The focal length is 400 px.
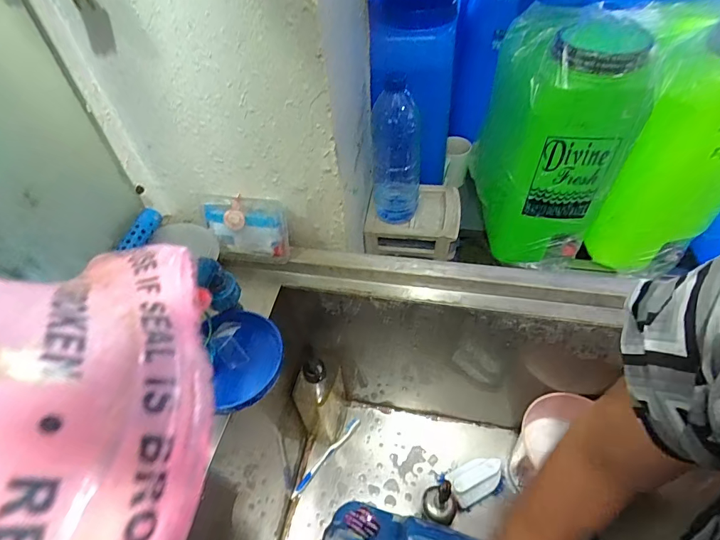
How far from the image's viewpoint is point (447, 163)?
37.48 inches

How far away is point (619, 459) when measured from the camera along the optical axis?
1.118 ft

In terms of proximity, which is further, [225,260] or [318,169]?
[225,260]

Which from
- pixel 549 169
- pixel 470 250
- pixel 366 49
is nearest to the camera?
pixel 366 49

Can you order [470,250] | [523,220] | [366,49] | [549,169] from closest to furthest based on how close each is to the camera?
[366,49], [549,169], [523,220], [470,250]

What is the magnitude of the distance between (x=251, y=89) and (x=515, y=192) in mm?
488

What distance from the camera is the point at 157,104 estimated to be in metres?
0.447

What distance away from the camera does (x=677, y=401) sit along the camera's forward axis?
0.849ft

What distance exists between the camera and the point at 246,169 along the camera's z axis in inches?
19.66

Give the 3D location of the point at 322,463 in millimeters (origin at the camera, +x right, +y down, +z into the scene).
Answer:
(-71, 370, 770)

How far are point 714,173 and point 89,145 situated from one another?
2.861 feet

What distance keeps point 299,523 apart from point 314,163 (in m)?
0.618

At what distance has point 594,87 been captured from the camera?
56.1 centimetres

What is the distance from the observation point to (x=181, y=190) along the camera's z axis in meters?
0.545

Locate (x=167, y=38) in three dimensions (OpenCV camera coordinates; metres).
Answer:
(-0.184, -0.222, 0.386)

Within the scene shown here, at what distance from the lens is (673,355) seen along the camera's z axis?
0.252m

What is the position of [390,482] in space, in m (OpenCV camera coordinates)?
(0.056, 0.397, 0.751)

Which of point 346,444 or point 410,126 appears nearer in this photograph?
point 410,126

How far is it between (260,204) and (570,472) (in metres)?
0.446

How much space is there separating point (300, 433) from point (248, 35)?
68.0 centimetres

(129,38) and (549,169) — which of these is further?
(549,169)

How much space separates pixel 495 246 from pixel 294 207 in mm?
444

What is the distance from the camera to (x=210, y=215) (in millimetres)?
531
